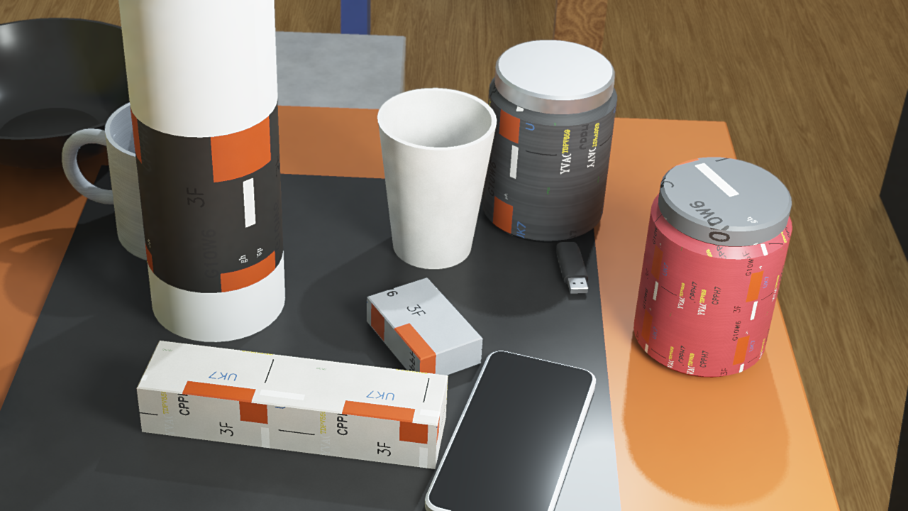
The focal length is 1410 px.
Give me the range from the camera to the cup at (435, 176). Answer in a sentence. The camera's distance to the cup at (435, 176) comes out to 36.5 inches.
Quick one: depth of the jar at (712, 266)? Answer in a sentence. Measured from the camera, the jar at (712, 266) is 33.4 inches away.
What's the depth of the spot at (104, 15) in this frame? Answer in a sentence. The spot at (104, 15) lies at roughly 126.7 inches from the camera.
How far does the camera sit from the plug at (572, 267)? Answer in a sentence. Along the camera's viewing axis, the plug at (572, 267) is 38.5 inches out.
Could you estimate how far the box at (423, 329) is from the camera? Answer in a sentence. The box at (423, 329) lies at roughly 35.3 inches from the camera.
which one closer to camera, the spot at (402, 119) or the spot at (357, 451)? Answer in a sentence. From the camera's viewpoint, the closer of the spot at (402, 119) and the spot at (357, 451) is the spot at (357, 451).
